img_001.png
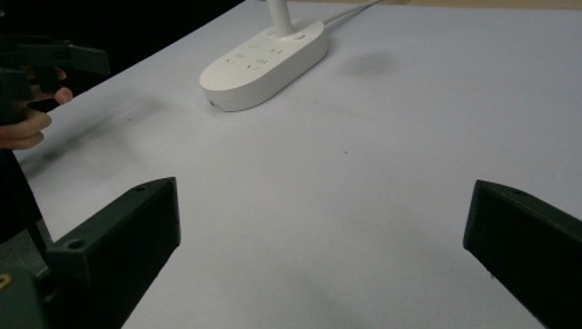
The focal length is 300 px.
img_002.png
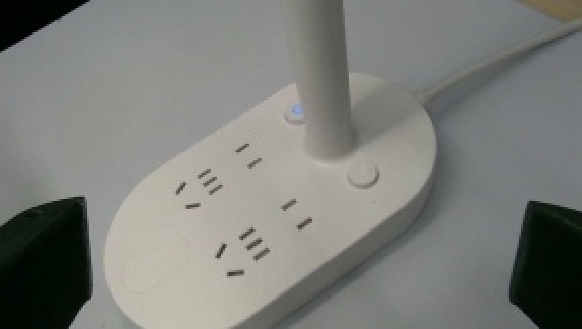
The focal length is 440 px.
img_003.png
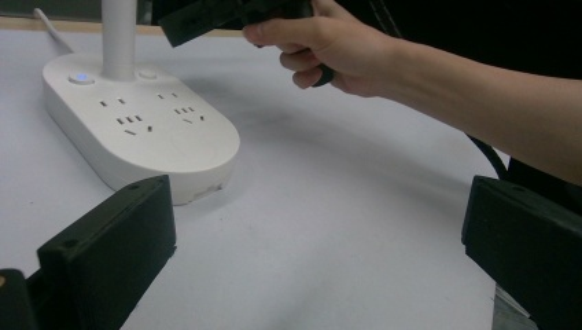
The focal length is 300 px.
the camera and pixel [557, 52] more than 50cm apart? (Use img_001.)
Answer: no
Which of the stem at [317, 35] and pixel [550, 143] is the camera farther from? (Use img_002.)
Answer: pixel [550, 143]
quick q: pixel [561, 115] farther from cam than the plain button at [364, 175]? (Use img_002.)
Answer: yes
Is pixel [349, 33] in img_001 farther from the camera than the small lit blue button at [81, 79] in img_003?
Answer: yes
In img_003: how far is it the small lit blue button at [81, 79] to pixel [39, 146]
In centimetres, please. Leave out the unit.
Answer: 5.9
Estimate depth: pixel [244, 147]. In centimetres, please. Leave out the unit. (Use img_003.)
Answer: 28.1
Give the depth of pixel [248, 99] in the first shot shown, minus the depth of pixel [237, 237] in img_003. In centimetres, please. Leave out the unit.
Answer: 12.6
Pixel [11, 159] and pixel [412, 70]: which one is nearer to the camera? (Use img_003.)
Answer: pixel [11, 159]
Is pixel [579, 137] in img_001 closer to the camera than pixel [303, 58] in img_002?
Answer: no
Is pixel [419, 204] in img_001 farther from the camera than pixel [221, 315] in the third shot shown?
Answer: yes
